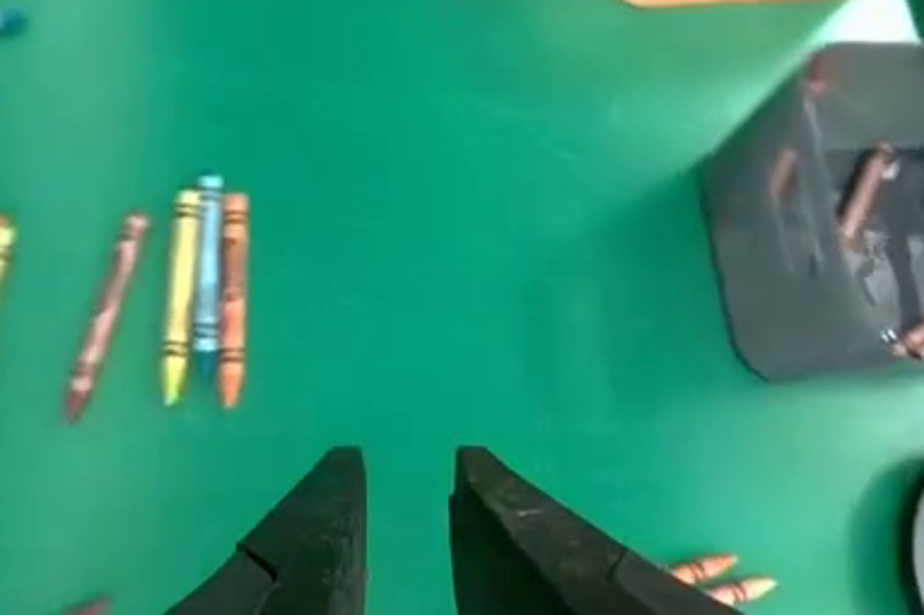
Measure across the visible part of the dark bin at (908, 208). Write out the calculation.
Physical size ≈ 14.8 cm
Opposite edges: (911, 44), (911, 358)
Size in pixels = 358 - 44 = 314 px
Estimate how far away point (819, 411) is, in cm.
37.9
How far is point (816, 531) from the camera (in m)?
0.364
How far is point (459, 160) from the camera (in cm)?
37.1
